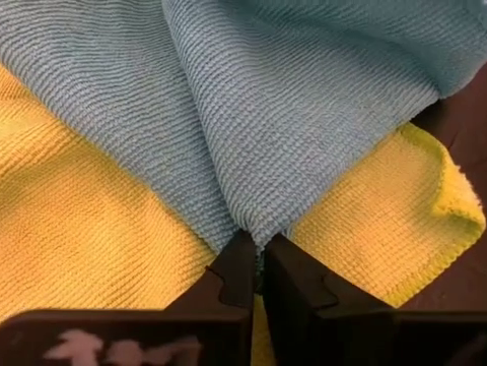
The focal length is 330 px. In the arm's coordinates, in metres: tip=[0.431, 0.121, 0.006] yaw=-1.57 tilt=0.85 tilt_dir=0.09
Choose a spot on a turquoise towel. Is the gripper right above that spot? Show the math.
Turquoise towel: pixel (237, 207)
Where the gripper would land: (254, 240)
Offset right in the picture ≈ -0.005 m
Offset up in the picture ≈ 0.005 m
Picture right, in the arm's axes = (cos(yaw), sin(yaw)) = (cos(-1.57), sin(-1.57)) = (0.001, -1.000)
Picture up, in the arm's axes = (-sin(yaw), cos(yaw)) = (1.000, 0.001)
Move = offset right × picture right + offset up × picture up = -0.005 × (0.001, -1.000) + 0.005 × (1.000, 0.001) = (0.005, 0.005) m
Goal = tip + move = (0.431, 0.121) + (0.005, 0.005) = (0.436, 0.126) m
Length of the move = √(0.005² + 0.005²) = 0.007 m
Lined up (within 0.02 m)? 0.007 < 0.02, so yes
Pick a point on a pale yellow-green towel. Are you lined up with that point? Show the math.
Pale yellow-green towel: pixel (30, 203)
Where the gripper would land: (254, 240)
Offset right in the picture ≈ -0.083 m
Offset up in the picture ≈ 0.015 m
Picture right, in the arm's axes = (cos(yaw), sin(yaw)) = (cos(-1.57), sin(-1.57)) = (0.001, -1.000)
Picture up, in the arm's axes = (-sin(yaw), cos(yaw)) = (1.000, 0.001)
Move = offset right × picture right + offset up × picture up = -0.083 × (0.001, -1.000) + 0.015 × (1.000, 0.001) = (0.015, 0.083) m
Goal = tip + move = (0.431, 0.121) + (0.015, 0.083) = (0.446, 0.204) m
Length of the move = √(0.015² + 0.083²) = 0.084 m
Lined up (within 0.02 m)? 0.084 ≥ 0.02, so no
